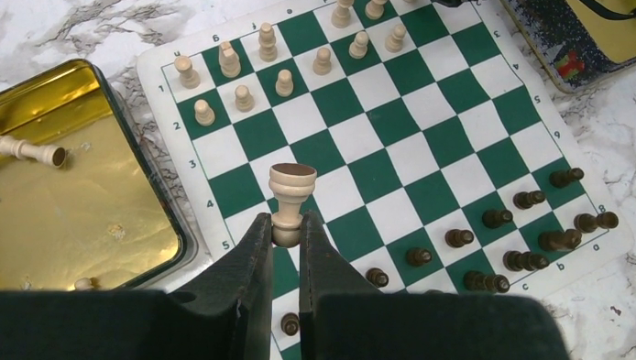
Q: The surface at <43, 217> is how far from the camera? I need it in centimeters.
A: 30.9
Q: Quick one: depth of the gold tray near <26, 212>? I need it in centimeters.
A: 30.9
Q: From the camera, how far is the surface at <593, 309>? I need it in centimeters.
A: 33.6
